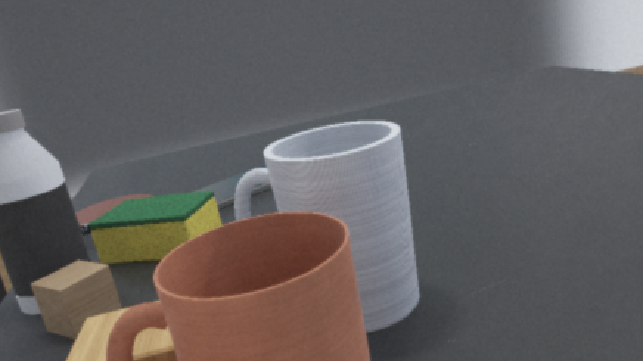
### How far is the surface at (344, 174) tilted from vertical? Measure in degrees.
2°

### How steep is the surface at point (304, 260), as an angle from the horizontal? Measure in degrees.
89°

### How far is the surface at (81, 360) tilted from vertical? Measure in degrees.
89°

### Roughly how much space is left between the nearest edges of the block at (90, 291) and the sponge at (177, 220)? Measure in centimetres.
7.0 cm

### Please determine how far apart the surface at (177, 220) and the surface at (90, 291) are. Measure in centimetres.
10.2 cm

